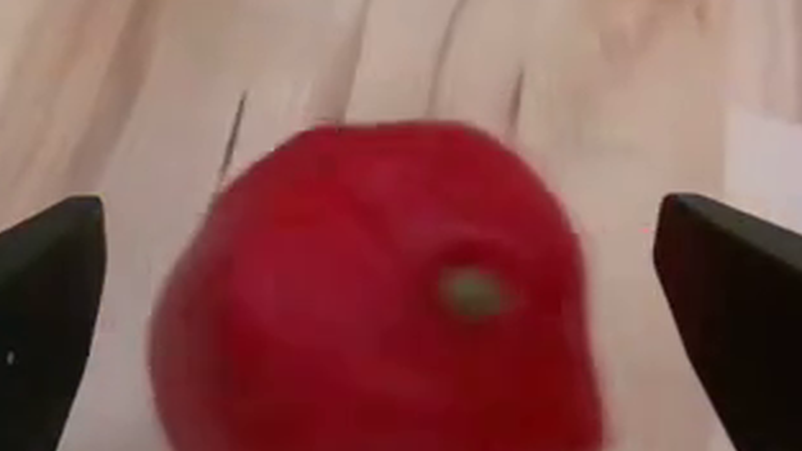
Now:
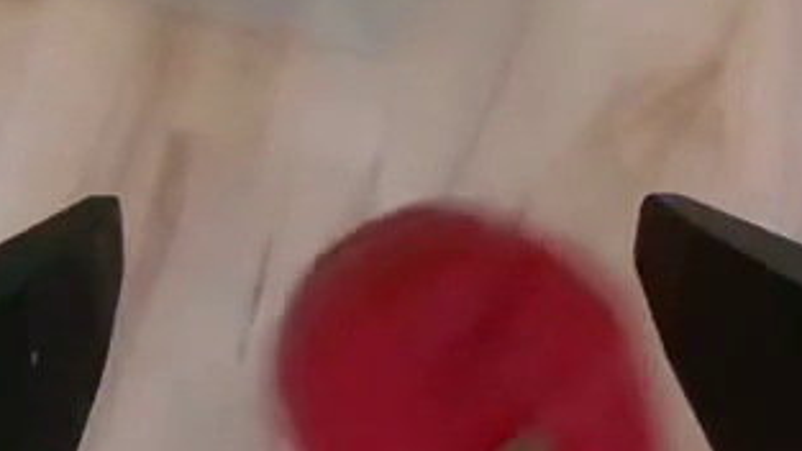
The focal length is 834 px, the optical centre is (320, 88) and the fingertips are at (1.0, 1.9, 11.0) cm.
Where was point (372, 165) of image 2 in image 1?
[357, 22]
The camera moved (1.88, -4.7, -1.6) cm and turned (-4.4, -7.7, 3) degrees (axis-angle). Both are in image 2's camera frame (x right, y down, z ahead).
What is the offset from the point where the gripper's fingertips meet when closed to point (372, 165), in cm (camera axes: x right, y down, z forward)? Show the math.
In image 1: (357, 22)
Lens distortion: small
Without the rotation = (357, 22) rotated by (4.4, 7.7, -3) degrees = (466, -49)
Parallax in y = -49 - 165 = -214 px
Pixels from centre = -49 - 88 = -137 px
Depth = (focal length × move down - pixels from centre × move ahead) / parallax = (834 × (-4.7) - (-137) × (-1.6)) / (-214) = (-3919.8 - 219.2) / (-214) = -4139 / (-214) = 19.3 cm
Right of the camera = (x - centre x) × depth / focal length = (372 - 320) × 19.3 / 834 = 1.2 cm
Down from the camera = (y - centre y) × depth / focal length = (165 - 88) × 19.3 / 834 = 1.8 cm
Offset = (right, down, depth) - fingertips = (1.2, 1.8, 19.3) - (1.0, 1.9, 11.0) = (0.2, -0.1, 8.3) cm
Is that point where the fingertips would close? no
